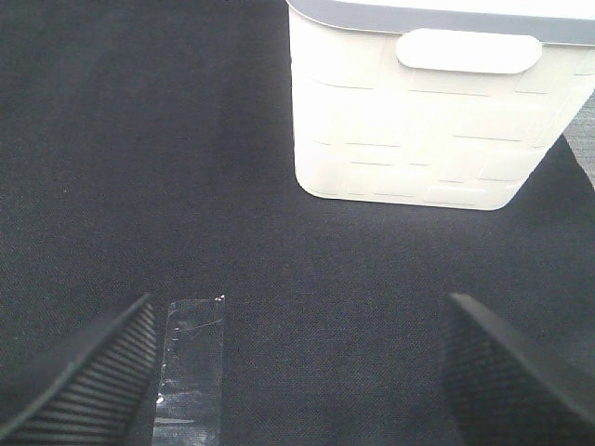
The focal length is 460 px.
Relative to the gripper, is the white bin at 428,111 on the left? no
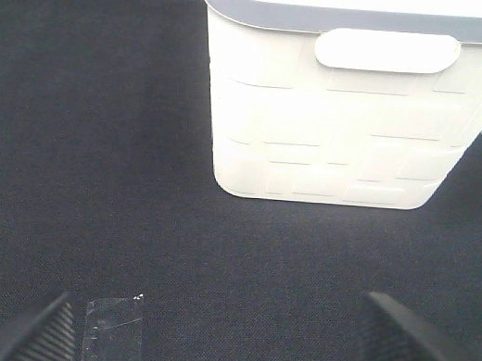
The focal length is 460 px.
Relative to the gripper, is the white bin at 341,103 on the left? no
